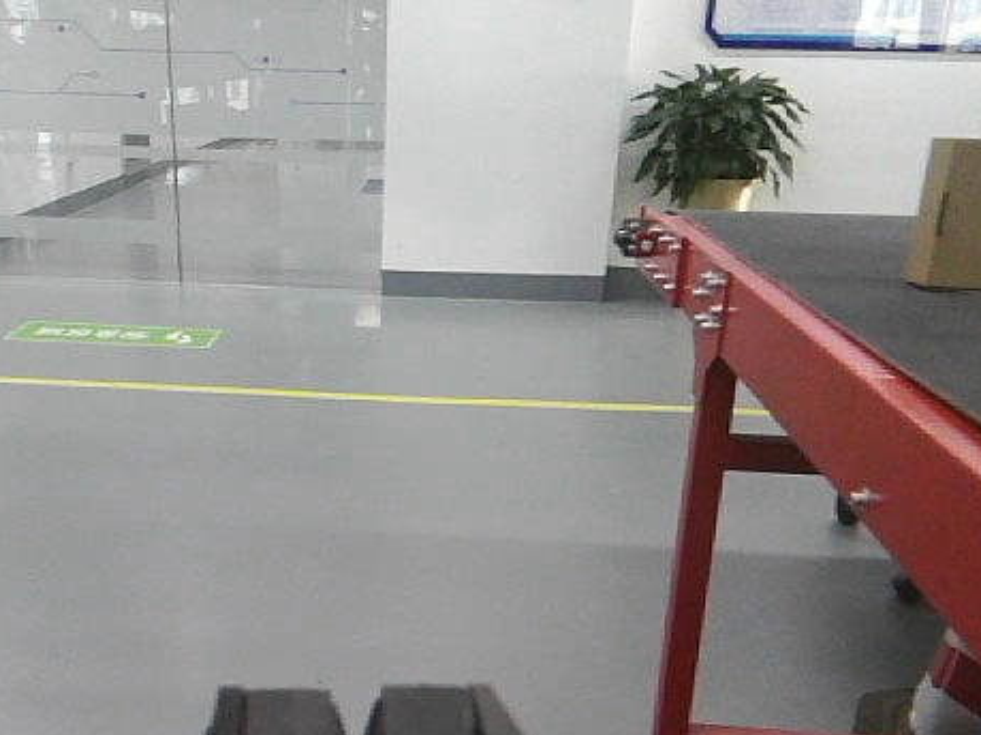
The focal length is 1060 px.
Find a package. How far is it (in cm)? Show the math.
Position in the image: (977, 214)
Opposite edges: (971, 139), (971, 289)
Size in the image = 289 − 139 = 150 px
Physical size ≈ 15.7 cm
Distance from the camera = focal length × physical size ÷ size in the image = 1060 × 15.7 ÷ 150 = 110.9 cm
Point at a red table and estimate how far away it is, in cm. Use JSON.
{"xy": [866, 409], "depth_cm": 80.5}
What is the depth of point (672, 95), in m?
4.02
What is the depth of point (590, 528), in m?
2.32
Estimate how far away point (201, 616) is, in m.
1.94
